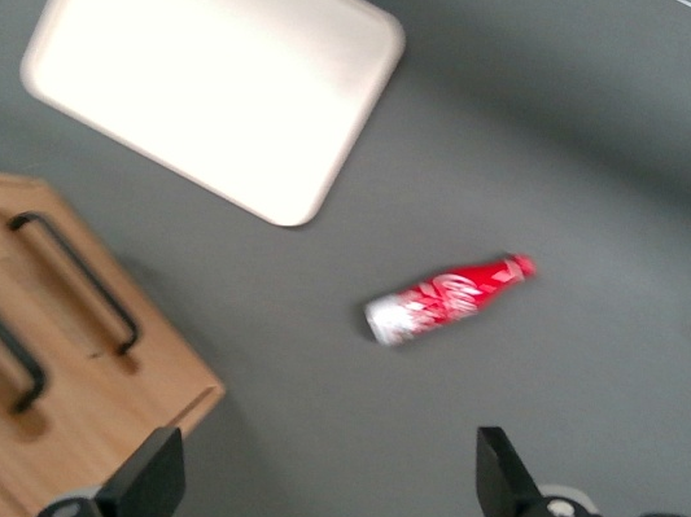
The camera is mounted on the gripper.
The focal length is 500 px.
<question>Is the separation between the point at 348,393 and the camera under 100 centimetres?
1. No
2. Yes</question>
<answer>2</answer>
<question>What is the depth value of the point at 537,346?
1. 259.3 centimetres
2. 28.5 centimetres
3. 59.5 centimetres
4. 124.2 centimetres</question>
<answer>3</answer>
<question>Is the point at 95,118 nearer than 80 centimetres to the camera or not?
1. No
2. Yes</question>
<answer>2</answer>
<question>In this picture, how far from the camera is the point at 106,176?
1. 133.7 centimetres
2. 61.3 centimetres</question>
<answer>2</answer>
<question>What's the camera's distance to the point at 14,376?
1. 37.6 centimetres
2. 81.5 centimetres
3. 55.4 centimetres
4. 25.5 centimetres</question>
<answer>1</answer>
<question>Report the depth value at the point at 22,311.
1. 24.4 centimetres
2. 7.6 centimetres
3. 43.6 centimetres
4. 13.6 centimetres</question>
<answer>3</answer>
